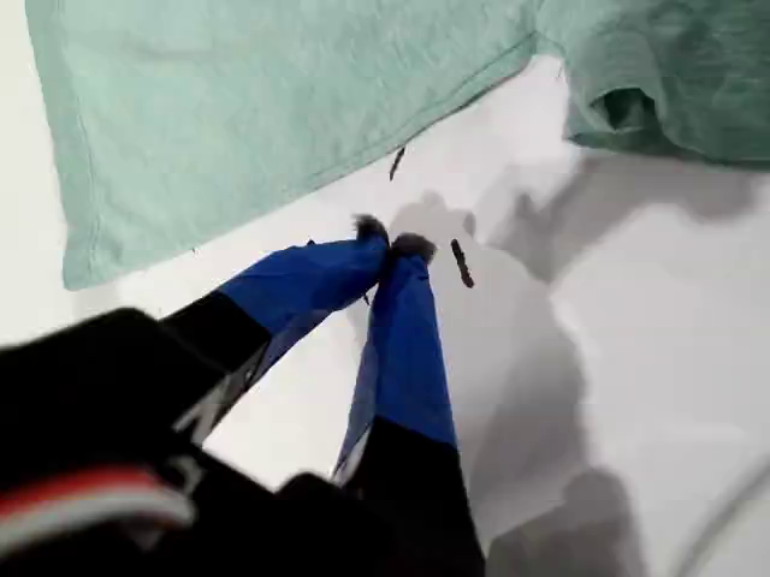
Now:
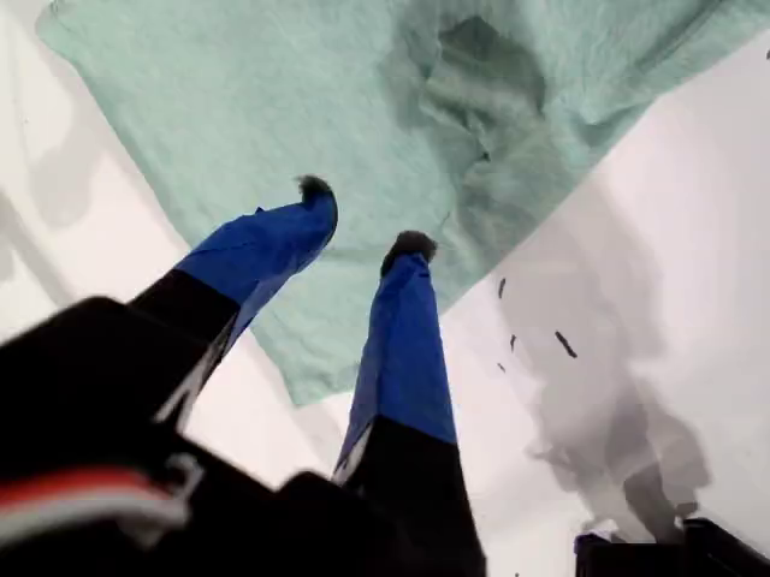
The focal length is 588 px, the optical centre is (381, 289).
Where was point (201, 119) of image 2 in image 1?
out of view
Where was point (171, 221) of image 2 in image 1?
[34, 46]
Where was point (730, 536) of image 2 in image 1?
out of view
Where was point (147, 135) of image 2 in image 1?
out of view
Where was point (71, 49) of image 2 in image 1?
out of view
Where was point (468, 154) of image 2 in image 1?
out of view
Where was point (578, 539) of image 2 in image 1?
out of view
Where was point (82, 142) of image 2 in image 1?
out of view
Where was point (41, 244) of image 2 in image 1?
out of view
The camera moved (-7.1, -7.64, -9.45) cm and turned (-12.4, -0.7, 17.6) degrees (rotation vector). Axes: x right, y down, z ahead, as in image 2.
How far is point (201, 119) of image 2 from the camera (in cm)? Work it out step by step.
Match in image 1: out of view, so can't triangulate
Estimated depth ≈ 30.4 cm
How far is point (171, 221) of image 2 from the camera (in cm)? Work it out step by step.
Match in image 1: (34, 46)
Lens distortion: small
Without the rotation = (34, 46) rotated by (12.4, 0.7, -17.6) degrees = (-73, 19)
Disparity in x = -73 - 171 = -244 px
Pixels from centre = -73 - 381 = -454 px
Depth = (focal length × move right - pixels from centre × move ahead) / disparity = (588 × (-7.1) - (-454) × (-9.45)) / (-244) = (-4174.8 - 4290.3) / (-244) = -8465.1 / (-244) = 34.7 cm
